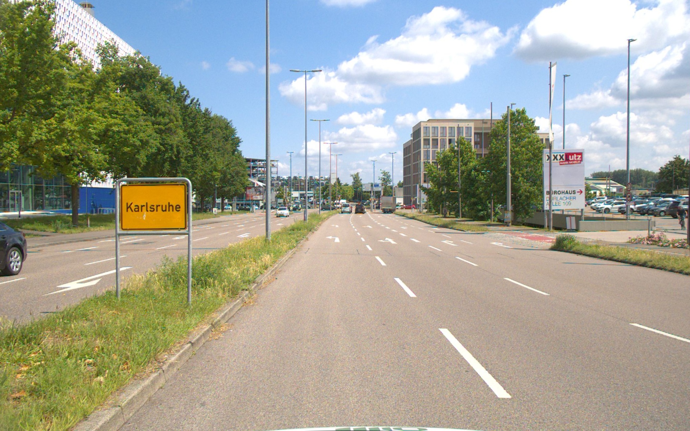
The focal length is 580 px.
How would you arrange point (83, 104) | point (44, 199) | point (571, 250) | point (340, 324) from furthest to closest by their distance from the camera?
point (44, 199), point (83, 104), point (571, 250), point (340, 324)

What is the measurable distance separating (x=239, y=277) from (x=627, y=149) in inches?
1649

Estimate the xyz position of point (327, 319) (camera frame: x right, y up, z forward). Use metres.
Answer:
(-0.31, -1.39, 7.85)

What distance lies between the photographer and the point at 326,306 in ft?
29.4

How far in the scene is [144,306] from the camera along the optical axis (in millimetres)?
6781

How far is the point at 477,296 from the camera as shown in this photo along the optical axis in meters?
10.6

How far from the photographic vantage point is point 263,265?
13395 mm

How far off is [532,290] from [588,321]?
3.32 m

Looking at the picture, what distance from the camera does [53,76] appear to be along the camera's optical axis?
3017cm

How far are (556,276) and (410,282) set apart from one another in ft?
14.4

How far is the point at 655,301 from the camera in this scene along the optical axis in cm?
1036

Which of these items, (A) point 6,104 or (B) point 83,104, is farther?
(B) point 83,104

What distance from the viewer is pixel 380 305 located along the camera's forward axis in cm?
923

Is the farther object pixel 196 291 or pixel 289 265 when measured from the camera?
pixel 289 265

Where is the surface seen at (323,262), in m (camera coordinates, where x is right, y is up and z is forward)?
(-0.78, -1.39, 16.86)

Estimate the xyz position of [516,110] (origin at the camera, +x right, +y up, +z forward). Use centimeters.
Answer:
(1490, 864, 5195)

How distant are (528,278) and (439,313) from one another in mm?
5811

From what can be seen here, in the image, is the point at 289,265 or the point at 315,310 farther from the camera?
the point at 289,265

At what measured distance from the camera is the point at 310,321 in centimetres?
775

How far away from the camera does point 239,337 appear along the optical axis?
667cm

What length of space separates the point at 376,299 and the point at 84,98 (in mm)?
34555

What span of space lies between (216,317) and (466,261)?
12.2 m

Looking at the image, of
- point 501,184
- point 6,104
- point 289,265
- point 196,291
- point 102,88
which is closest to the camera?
point 196,291
